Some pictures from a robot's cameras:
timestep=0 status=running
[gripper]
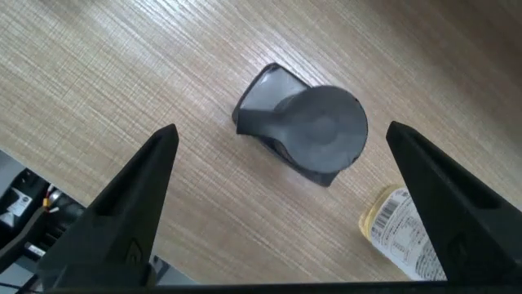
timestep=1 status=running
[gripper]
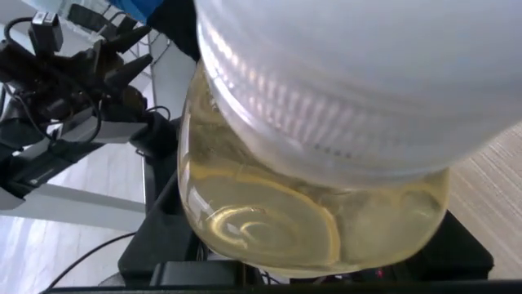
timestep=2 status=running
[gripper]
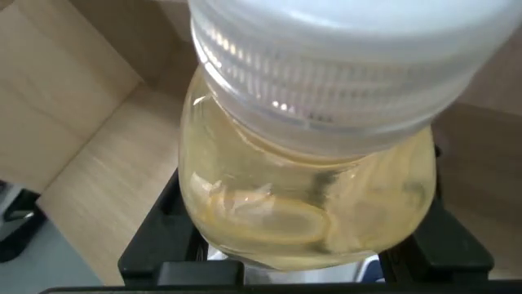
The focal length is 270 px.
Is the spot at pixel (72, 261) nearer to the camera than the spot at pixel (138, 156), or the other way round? The spot at pixel (138, 156)
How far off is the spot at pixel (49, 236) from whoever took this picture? Around 1412 mm
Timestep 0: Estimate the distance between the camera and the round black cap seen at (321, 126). Around 89 mm
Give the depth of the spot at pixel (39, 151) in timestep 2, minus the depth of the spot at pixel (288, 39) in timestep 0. 303 mm
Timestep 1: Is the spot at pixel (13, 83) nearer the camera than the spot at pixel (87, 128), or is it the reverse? The spot at pixel (13, 83)
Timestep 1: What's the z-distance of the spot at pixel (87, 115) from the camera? Around 469 mm
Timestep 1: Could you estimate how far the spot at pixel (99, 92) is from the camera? Around 453 mm
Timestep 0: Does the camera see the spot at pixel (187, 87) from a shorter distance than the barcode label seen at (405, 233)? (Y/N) N
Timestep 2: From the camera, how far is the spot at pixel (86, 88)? Around 546 mm
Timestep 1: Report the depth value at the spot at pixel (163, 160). Around 607 mm
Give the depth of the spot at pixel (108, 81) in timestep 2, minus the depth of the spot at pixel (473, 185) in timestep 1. 257 mm
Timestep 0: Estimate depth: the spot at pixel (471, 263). Around 73 mm
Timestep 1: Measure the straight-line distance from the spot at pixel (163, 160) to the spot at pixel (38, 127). Around 232 mm
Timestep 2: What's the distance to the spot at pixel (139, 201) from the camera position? Around 454 mm
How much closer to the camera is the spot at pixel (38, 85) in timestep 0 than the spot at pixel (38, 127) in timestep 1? 240 mm
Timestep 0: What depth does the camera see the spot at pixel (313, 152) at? Around 90 mm
